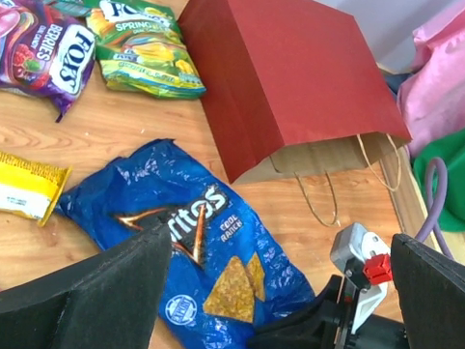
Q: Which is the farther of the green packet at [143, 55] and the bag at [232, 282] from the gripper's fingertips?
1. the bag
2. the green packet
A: 2
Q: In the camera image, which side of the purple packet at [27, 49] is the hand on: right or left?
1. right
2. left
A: 1
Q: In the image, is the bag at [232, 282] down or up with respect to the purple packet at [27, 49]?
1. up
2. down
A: 2
